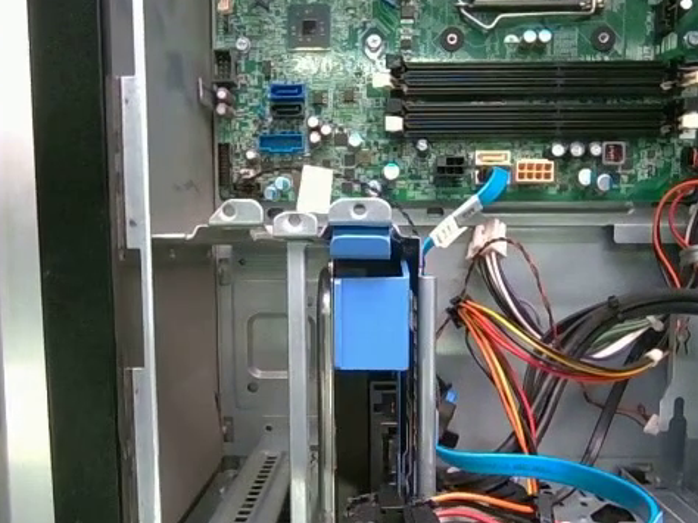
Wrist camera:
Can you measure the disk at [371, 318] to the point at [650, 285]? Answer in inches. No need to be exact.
My estimate is 8 inches.
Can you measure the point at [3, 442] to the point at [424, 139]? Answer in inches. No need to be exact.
My estimate is 12 inches.
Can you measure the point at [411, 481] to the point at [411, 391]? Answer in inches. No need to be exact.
My estimate is 1 inch.
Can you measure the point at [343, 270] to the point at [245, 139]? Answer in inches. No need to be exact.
My estimate is 6 inches.
